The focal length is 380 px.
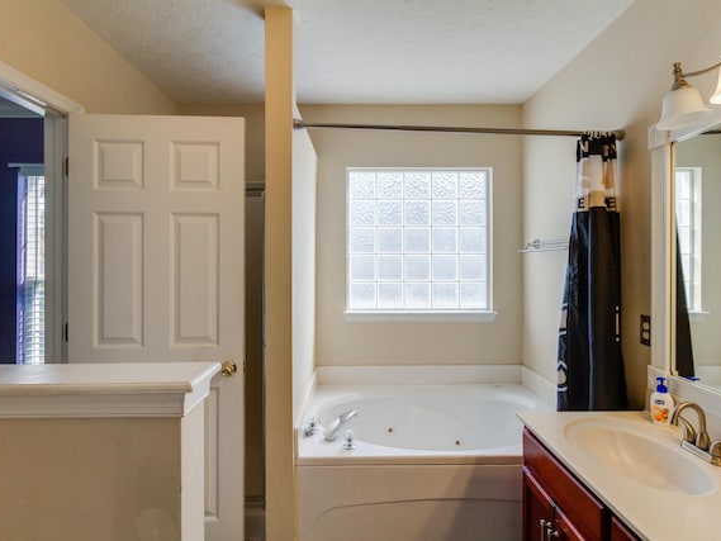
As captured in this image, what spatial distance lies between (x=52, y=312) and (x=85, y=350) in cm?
22

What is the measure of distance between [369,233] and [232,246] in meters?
1.14

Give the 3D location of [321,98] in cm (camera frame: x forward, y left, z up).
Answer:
(246, 26, 113)

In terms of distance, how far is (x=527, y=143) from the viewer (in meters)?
2.50

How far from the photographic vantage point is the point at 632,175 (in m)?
1.60

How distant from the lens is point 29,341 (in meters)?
2.34

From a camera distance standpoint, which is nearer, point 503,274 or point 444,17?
point 444,17

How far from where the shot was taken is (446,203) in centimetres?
264

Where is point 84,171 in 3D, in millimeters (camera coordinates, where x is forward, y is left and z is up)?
(1657, 1229, 440)

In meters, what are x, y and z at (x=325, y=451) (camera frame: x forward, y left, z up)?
(1.73, 0.16, -0.83)

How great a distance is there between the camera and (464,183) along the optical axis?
8.67ft

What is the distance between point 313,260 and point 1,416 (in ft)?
6.08

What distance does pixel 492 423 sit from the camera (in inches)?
91.8

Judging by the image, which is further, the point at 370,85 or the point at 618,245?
the point at 370,85

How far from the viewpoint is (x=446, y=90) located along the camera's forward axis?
2370 millimetres

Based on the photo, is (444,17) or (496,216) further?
(496,216)

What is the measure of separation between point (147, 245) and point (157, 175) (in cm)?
32

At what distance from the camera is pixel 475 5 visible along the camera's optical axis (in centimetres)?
159

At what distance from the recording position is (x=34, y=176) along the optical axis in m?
2.40

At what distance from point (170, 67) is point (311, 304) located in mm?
1547

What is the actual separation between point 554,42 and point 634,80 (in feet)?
1.54
